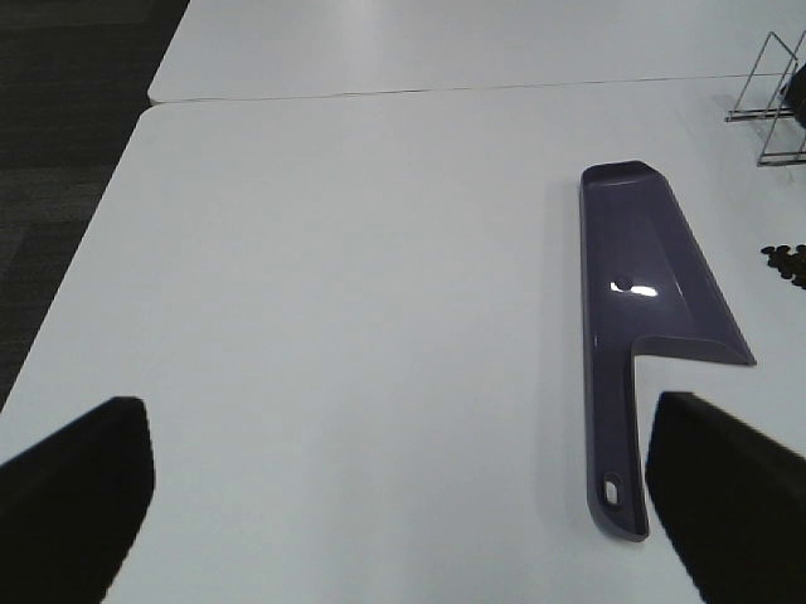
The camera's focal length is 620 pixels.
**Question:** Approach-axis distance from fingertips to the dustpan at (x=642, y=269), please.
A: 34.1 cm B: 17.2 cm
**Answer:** A: 34.1 cm

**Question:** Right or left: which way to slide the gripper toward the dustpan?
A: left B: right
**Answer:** B: right

